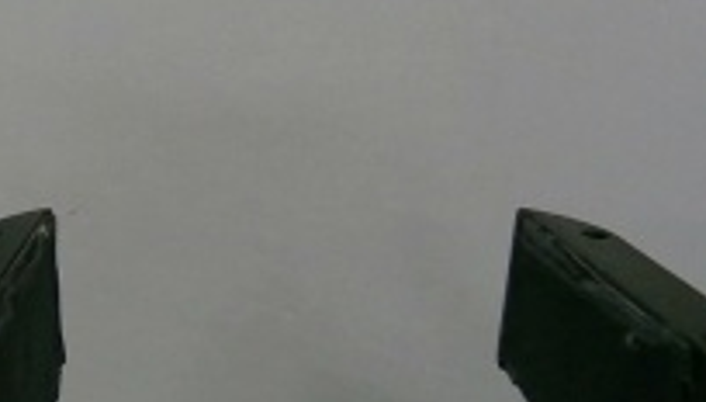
The distance of the tabletop seen at (264, 64) from the point at (527, 365) is about 0.10 meters.
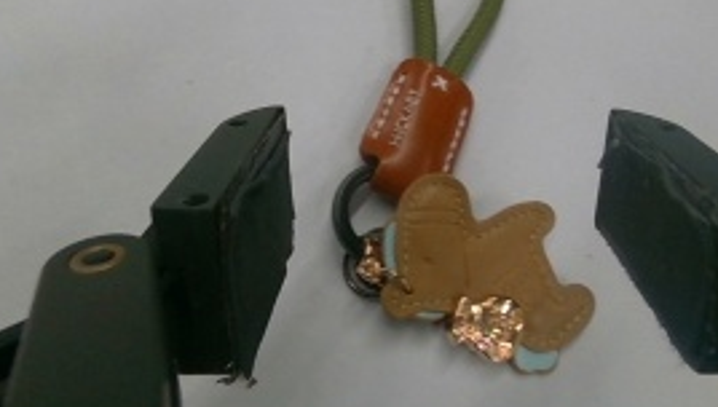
The distance of the keychain seen at (432, 127) from the point at (36, 62) is about 0.11 meters.
